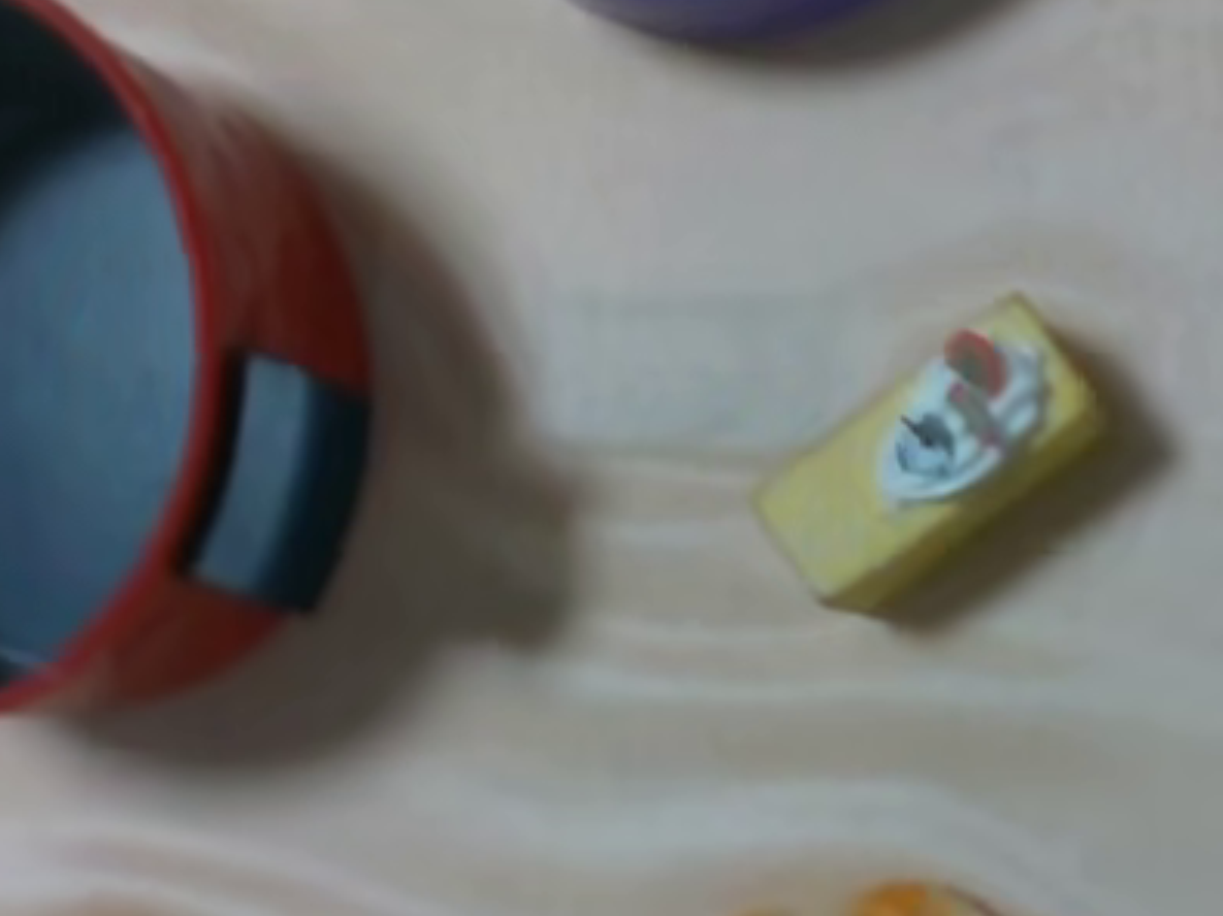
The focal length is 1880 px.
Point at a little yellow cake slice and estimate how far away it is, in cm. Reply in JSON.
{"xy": [1001, 406], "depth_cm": 33.6}
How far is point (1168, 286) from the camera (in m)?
0.367
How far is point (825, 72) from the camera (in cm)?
38.1
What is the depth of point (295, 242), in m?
0.381
